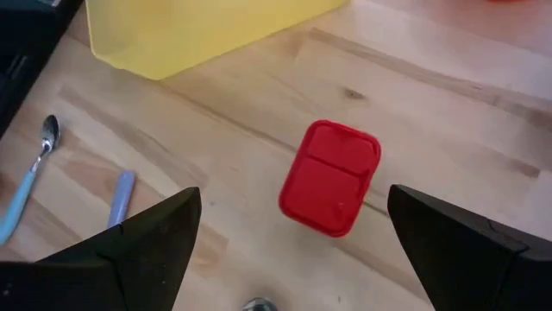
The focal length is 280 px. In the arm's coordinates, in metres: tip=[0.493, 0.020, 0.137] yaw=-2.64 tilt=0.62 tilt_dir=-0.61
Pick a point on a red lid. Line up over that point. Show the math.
Red lid: at (336, 162)
Where the gripper would land: (324, 204)
Offset right in the picture ≈ 0.008 m
Offset up in the picture ≈ 0.025 m
Picture right, in the arm's axes = (cos(yaw), sin(yaw)) = (cos(-2.64), sin(-2.64)) = (-0.877, -0.481)
Picture up, in the arm's axes = (-sin(yaw), cos(yaw)) = (0.481, -0.877)
Move = offset right · picture right + offset up · picture up = 0.008 · (-0.877, -0.481) + 0.025 · (0.481, -0.877) = (0.005, -0.026) m
Goal = tip + move = (0.493, 0.020) + (0.005, -0.026) = (0.498, -0.006) m
Length of the move = √(0.005² + (-0.026)²) = 0.026 m
Lined up already (within 0.02 m)? 0.026 ≥ 0.02, so no
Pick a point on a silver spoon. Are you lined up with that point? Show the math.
Silver spoon: at (50, 125)
Where the gripper would land: (324, 204)
Offset right in the picture ≈ -0.325 m
Offset up in the picture ≈ 0.090 m
Picture right, in the arm's axes = (cos(yaw), sin(yaw)) = (cos(-2.64), sin(-2.64)) = (-0.877, -0.481)
Picture up, in the arm's axes = (-sin(yaw), cos(yaw)) = (0.481, -0.877)
Move = offset right · picture right + offset up · picture up = -0.325 · (-0.877, -0.481) + 0.090 · (0.481, -0.877) = (0.328, 0.077) m
Goal = tip + move = (0.493, 0.020) + (0.328, 0.077) = (0.821, 0.097) m
Length of the move = √(0.328² + 0.077²) = 0.337 m
Lined up (within 0.02 m)? 0.337 ≥ 0.02, so no
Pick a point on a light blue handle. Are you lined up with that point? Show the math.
Light blue handle: at (20, 195)
Where the gripper would land: (324, 204)
Offset right in the picture ≈ -0.356 m
Offset up in the picture ≈ 0.009 m
Picture right, in the arm's axes = (cos(yaw), sin(yaw)) = (cos(-2.64), sin(-2.64)) = (-0.877, -0.481)
Picture up, in the arm's axes = (-sin(yaw), cos(yaw)) = (0.481, -0.877)
Move = offset right · picture right + offset up · picture up = -0.356 · (-0.877, -0.481) + 0.009 · (0.481, -0.877) = (0.317, 0.163) m
Goal = tip + move = (0.493, 0.020) + (0.317, 0.163) = (0.810, 0.183) m
Length of the move = √(0.317² + 0.163²) = 0.356 m
Lined up (within 0.02 m)? 0.356 ≥ 0.02, so no
